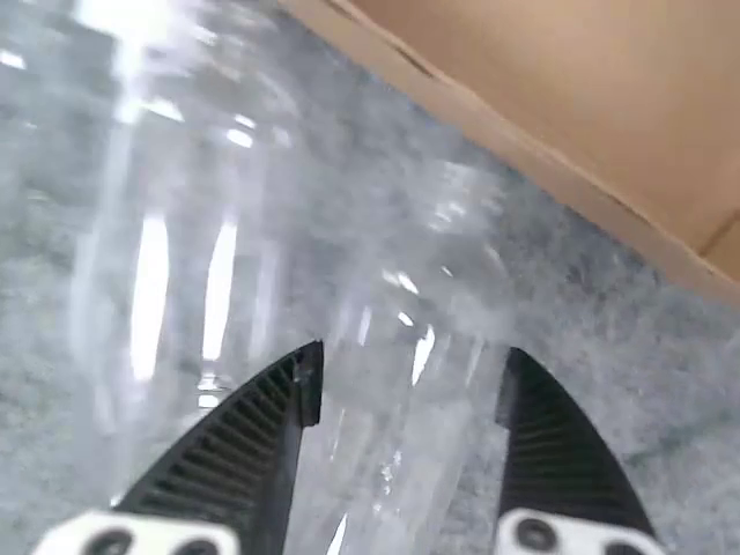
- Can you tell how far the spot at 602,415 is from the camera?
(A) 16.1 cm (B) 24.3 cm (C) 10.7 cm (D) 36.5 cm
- A
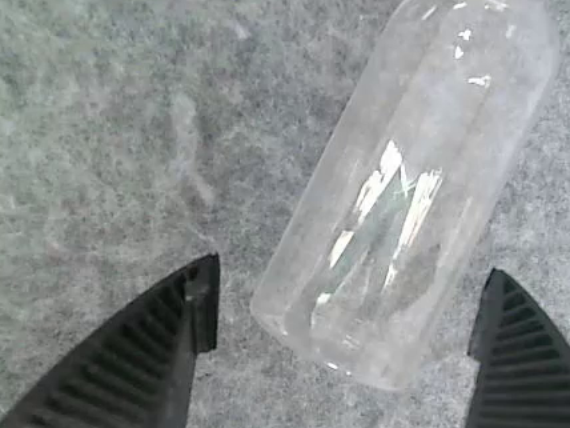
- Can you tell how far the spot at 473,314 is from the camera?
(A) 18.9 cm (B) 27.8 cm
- A
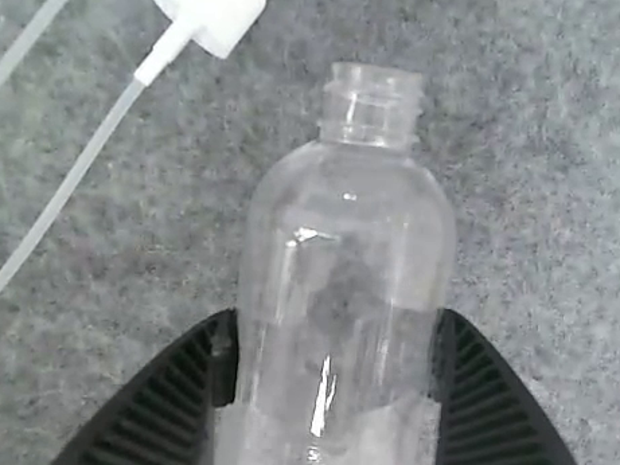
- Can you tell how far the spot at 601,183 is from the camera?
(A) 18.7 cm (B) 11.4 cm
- A
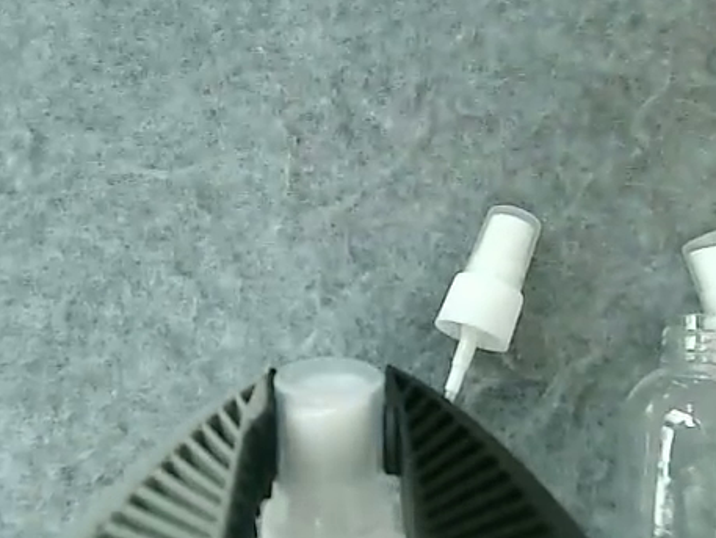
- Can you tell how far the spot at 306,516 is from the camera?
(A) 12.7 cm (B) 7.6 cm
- A
